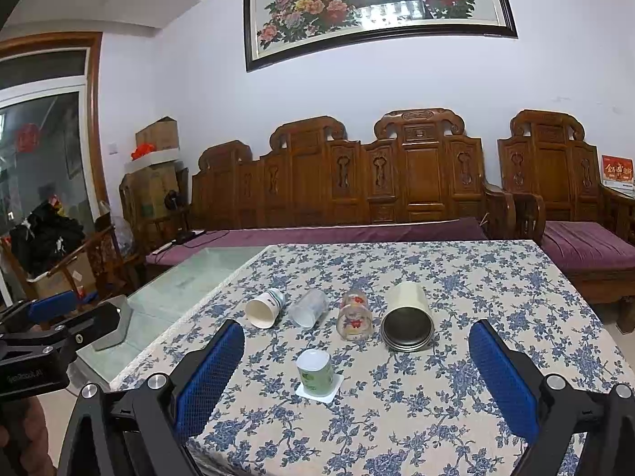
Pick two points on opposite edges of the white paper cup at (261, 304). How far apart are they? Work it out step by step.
Physical size ≈ 6.4 cm
Edge pixels: (251, 299), (278, 314)
Size in the image = √((278 - 251)² + (314 - 299)²) = 31 px
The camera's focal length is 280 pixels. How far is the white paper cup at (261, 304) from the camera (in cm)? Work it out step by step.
Distance = focal length · physical size / size in the image = 280 · 6.4 / 31 = 57.8 cm
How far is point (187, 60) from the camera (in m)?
1.681
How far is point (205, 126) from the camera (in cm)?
184.8
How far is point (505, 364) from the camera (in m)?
0.079
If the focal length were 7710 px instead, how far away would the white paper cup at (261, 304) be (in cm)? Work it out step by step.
Distance = focal length · physical size / size in the image = 7710 · 6.4 / 31 = 1591.7 cm
